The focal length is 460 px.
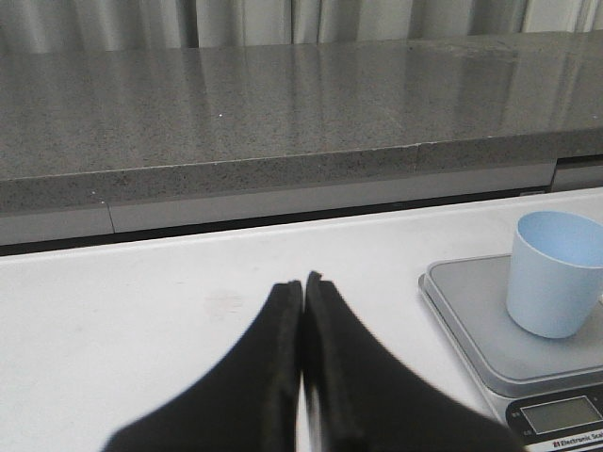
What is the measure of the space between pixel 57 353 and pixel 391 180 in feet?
1.36

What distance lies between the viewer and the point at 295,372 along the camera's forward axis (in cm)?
8.9

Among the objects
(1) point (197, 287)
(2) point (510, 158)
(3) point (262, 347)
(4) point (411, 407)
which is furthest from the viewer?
(2) point (510, 158)

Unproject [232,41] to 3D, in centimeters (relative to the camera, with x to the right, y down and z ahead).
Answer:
(-16.1, -37.6, 106.8)

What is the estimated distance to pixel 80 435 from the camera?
0.34m

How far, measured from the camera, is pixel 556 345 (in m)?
0.37

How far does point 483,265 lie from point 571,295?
118 mm

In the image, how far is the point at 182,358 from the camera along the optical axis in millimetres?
406

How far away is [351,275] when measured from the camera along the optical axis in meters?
0.50

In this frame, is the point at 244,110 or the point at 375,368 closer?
the point at 375,368

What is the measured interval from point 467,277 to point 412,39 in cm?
85.3

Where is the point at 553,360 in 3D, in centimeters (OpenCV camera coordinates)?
(19.4, 12.0, 36.1)

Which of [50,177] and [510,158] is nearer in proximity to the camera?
[50,177]

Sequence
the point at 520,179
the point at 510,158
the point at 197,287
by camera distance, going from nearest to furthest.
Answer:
the point at 197,287 → the point at 510,158 → the point at 520,179

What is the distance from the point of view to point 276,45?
1.06 meters

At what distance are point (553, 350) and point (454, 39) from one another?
0.93 m

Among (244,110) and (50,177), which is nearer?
(50,177)

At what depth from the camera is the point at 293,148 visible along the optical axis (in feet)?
1.82

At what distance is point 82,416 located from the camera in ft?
1.18

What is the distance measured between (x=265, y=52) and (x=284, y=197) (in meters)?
0.54

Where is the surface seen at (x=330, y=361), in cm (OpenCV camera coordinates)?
(0.5, 2.7, 8.1)

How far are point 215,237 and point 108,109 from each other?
274mm

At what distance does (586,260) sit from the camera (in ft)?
1.19
